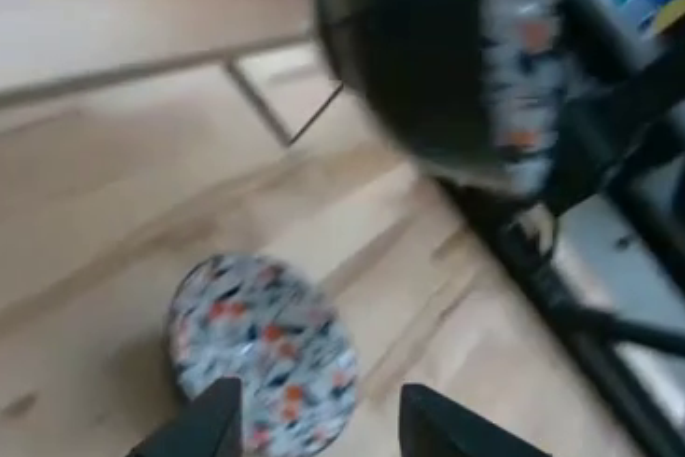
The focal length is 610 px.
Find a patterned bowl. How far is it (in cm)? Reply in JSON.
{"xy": [258, 332], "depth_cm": 38.3}
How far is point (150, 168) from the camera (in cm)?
41.7
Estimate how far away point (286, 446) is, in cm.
34.0
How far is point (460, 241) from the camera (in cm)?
61.1
